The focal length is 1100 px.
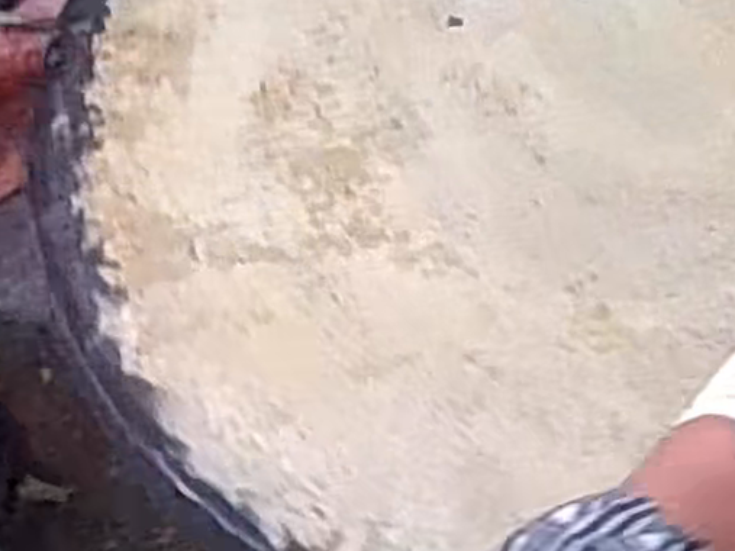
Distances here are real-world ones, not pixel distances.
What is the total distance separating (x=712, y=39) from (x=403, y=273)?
238 mm

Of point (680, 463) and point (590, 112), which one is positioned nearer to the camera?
point (680, 463)

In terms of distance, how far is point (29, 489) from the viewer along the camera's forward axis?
1.07m

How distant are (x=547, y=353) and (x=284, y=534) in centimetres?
14.8

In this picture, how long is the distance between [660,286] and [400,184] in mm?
144

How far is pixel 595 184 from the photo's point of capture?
1.858ft

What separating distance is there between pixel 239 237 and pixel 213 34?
141 mm

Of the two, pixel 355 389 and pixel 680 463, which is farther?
pixel 355 389

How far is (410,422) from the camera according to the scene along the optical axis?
0.51 m

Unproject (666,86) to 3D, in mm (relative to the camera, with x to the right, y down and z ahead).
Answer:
(169, -106, 602)

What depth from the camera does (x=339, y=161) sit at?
0.58 metres

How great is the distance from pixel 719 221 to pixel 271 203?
231 mm

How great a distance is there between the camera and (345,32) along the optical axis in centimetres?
63.3

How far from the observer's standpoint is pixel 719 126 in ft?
1.92

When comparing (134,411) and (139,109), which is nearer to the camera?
(134,411)

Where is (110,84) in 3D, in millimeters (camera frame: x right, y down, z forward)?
(-136, -103, 620)

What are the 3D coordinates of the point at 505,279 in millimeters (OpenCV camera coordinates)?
(70, 2, 541)

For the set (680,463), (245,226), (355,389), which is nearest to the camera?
(680,463)

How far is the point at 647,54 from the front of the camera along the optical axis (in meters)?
0.62

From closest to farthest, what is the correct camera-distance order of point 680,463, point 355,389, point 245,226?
point 680,463 → point 355,389 → point 245,226

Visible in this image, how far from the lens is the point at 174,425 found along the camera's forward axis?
509mm

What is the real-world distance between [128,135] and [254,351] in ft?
0.49

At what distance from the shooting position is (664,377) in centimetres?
50.5
